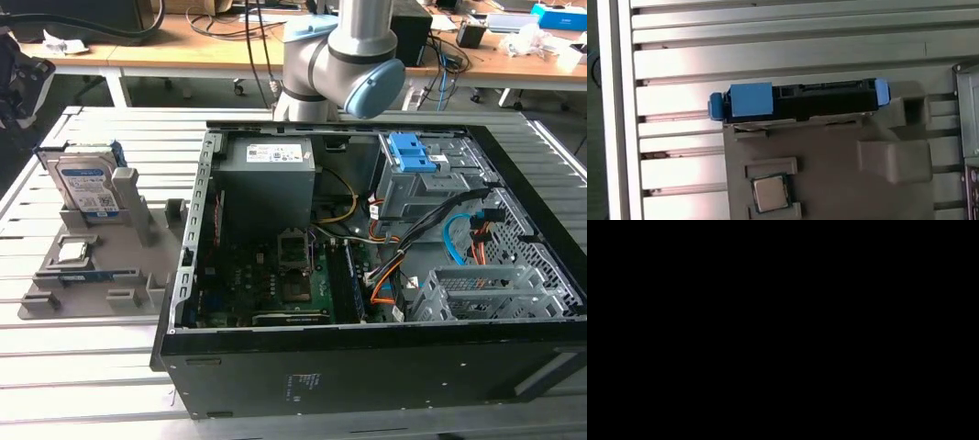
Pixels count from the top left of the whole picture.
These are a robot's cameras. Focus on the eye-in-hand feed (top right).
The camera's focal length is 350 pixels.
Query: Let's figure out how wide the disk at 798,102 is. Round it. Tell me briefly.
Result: Maybe 2 cm.
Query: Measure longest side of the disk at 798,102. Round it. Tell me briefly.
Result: 11 cm.
